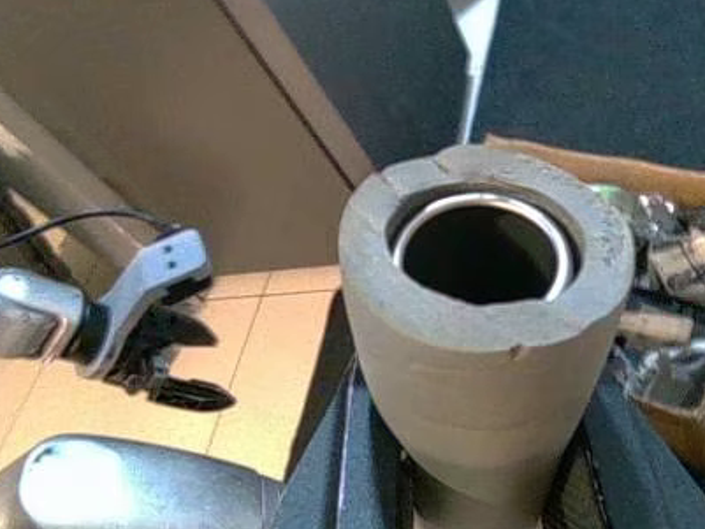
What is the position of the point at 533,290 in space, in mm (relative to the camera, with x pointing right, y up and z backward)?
(20, -3, -74)

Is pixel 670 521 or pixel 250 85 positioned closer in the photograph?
pixel 670 521

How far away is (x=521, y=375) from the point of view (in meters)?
0.060

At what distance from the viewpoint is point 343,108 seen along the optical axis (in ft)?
3.390

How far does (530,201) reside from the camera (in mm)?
72

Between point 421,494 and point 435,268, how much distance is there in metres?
0.028

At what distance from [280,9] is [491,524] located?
931mm

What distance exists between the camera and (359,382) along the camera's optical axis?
82 millimetres

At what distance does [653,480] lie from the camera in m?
0.070

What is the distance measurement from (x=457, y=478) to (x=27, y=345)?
461mm

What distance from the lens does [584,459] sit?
7.3cm

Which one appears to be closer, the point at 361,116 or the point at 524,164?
the point at 524,164

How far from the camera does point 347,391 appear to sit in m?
0.082

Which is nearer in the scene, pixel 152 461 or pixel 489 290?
pixel 489 290

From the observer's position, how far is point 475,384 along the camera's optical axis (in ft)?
0.200

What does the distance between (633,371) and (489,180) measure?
34.73 inches

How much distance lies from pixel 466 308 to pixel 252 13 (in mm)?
931

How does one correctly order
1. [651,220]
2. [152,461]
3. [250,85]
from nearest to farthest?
[152,461] → [651,220] → [250,85]

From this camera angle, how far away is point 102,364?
49.5 centimetres

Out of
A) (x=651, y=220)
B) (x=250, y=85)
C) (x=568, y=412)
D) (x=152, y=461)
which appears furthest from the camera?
(x=250, y=85)

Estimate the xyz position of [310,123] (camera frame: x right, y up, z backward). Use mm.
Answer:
(-61, 209, -1048)

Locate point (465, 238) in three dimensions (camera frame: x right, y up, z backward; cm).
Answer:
(1.2, 0.3, -7.4)
